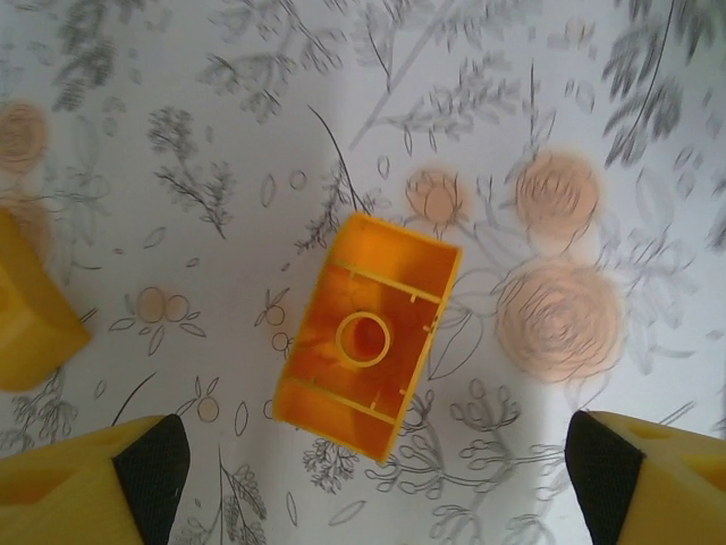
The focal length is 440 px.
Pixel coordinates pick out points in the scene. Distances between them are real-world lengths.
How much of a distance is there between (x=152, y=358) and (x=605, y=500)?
14.3 cm

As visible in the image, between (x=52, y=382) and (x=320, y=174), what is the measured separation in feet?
0.407

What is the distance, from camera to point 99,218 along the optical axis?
163mm

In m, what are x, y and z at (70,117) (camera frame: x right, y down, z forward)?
(-0.114, -0.060, 0.168)

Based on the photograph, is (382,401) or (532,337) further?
(532,337)

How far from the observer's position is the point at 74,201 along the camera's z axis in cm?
16.5

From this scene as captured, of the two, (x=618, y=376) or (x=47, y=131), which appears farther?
(x=47, y=131)

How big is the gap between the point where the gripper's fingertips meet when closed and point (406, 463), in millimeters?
58

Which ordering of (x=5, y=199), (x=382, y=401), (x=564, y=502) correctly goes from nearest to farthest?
1. (x=382, y=401)
2. (x=564, y=502)
3. (x=5, y=199)

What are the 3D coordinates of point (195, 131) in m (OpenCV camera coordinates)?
(-0.063, -0.052, 0.161)

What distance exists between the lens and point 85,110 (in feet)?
0.549

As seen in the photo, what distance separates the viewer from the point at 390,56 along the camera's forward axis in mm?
154

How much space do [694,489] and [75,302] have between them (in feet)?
0.605

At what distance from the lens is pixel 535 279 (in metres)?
0.143

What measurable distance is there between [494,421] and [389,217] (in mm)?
75

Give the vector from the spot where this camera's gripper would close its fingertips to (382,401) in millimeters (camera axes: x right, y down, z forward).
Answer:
(2, -3, 14)

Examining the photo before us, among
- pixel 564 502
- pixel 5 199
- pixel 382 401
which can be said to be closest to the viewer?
pixel 382 401

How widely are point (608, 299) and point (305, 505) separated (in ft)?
0.392

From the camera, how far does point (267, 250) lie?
0.154m

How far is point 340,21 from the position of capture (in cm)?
15.8

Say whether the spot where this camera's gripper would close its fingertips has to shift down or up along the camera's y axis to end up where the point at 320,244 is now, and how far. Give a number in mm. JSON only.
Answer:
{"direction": "up", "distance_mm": 44}

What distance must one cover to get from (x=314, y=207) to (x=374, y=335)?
0.059 m

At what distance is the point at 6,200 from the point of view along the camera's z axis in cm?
16.9

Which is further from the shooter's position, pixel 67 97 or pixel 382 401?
pixel 67 97

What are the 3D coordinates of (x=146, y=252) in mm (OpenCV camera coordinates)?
(-80, -7, 160)

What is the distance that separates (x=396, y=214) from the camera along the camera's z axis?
0.150 m

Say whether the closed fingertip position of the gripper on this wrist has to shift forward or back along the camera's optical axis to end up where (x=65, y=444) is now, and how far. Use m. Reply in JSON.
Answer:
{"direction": "back", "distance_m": 0.017}
